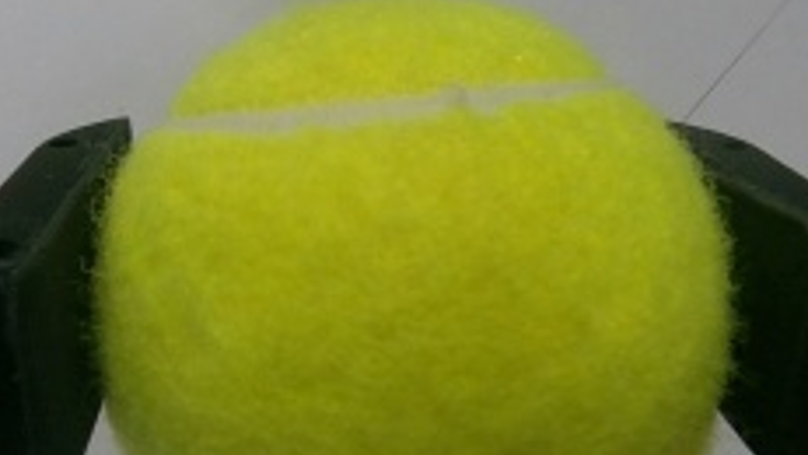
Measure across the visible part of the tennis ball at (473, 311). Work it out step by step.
Physical size ≈ 6.7 cm
Edges: (99, 311), (729, 311)
Apparent size = 729 - 99 = 630 px
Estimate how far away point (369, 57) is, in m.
0.080
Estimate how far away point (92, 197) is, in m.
0.092
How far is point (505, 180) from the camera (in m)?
0.071
